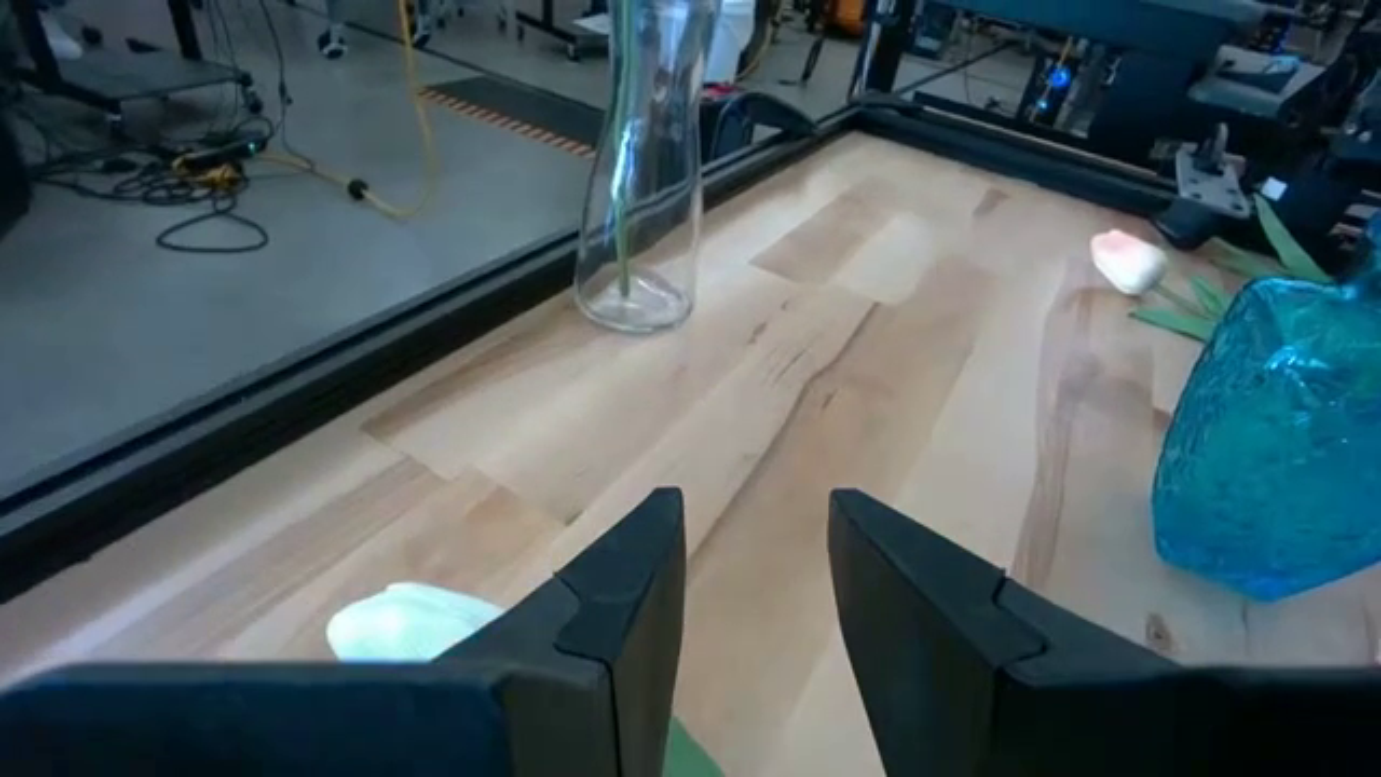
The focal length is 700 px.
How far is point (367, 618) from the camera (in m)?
0.155
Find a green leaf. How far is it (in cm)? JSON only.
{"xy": [1211, 294], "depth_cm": 45.5}
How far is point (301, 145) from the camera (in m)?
2.505
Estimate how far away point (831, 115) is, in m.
0.623
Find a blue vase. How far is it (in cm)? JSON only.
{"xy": [1267, 473], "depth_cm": 22.0}
